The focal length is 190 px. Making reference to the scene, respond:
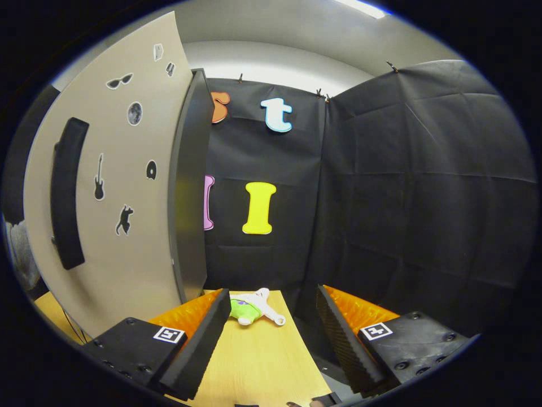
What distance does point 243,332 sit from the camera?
1.478ft

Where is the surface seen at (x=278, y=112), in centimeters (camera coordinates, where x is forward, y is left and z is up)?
(89.9, -4.0, 58.0)

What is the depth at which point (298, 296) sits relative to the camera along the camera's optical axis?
99.6cm

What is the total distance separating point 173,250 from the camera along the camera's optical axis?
363 mm

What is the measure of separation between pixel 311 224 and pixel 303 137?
55.7 cm

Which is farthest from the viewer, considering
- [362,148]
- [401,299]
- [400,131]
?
[362,148]

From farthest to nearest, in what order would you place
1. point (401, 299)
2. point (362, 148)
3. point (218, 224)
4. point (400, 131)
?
1. point (218, 224)
2. point (362, 148)
3. point (400, 131)
4. point (401, 299)

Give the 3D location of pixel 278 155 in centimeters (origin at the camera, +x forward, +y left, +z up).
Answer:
(91.9, -4.0, 28.5)

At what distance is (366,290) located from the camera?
60.5 centimetres

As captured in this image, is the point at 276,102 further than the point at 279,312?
Yes

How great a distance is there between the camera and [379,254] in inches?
23.30

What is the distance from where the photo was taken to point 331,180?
906 mm

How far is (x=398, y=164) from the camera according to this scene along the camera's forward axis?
0.546 metres

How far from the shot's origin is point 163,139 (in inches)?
11.99

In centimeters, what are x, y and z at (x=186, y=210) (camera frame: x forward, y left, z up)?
(44.8, 22.9, -1.9)

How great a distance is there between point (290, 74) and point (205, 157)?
93.2 centimetres

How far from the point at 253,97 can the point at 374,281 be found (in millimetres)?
1201

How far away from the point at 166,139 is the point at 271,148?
25.71 inches

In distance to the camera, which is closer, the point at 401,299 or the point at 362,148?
the point at 401,299

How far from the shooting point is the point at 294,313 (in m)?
1.017

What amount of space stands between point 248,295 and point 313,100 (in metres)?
1.237

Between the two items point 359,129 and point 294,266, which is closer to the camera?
point 359,129

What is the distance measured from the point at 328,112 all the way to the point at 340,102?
124mm
